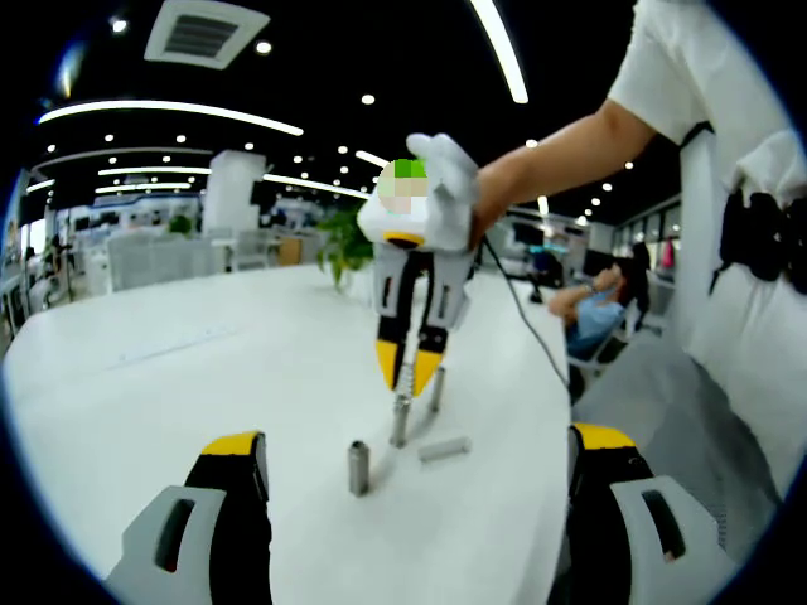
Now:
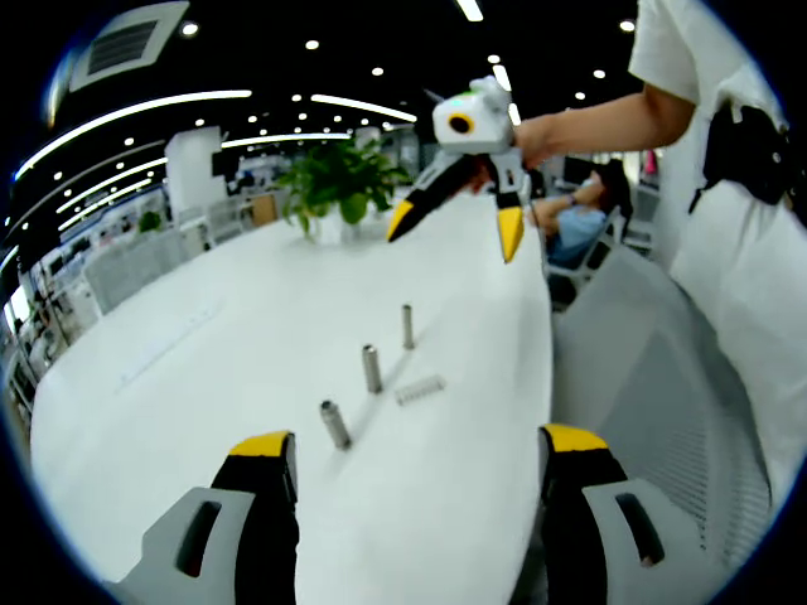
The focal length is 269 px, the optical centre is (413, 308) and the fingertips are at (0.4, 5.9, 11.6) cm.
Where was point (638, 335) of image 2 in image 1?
[657, 406]
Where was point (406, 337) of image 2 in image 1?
[434, 398]
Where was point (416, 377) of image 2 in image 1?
[441, 438]
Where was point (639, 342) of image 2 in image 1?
[658, 411]
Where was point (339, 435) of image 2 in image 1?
[360, 479]
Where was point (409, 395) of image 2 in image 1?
[432, 454]
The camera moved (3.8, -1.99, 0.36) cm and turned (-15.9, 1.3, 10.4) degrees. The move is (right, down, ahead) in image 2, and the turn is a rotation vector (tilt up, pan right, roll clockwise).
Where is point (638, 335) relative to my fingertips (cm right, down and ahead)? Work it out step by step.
Match in image 1: (657, 406)
Lens distortion: too large to triangulate
Estimated depth ~ 20.2 cm
Right of the camera ~ 23.1 cm
Down from the camera ~ 2.9 cm
Offset = (right, down, depth) - fingertips = (23.1, 2.9, 20.2) - (0.4, 5.9, 11.6) = (22.7, -3.0, 8.6) cm
Between the fingers? no
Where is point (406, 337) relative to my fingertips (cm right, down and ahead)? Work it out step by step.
Match in image 1: (434, 398)
Lens distortion: small
Without the rotation = (434, 398) rotated by (15.9, -1.3, -10.4) degrees = (436, 316)
Parallax in x = 436 - 406 = 30 px
Pixels from centre = 436 - 413 = 23 px
Depth = (focal length * move right - pixels from centre * move ahead) / parallax = (269 * 3.8 - 23 * 0.36) / 30 = (1022.2 - 8.28) / 30 = 1013.92 / 30 = 33.8 cm
Right of the camera = (x - centre x) * depth / focal length = (406 - 413) * 33.8 / 269 = -0.9 cm
Down from the camera = (y - centre y) * depth / focal length = (337 - 308) * 33.8 / 269 = 3.6 cm
Offset = (right, down, depth) - fingertips = (-0.9, 3.6, 33.8) - (0.4, 5.9, 11.6) = (-1.3, -2.3, 22.2) cm
Between the fingers? no
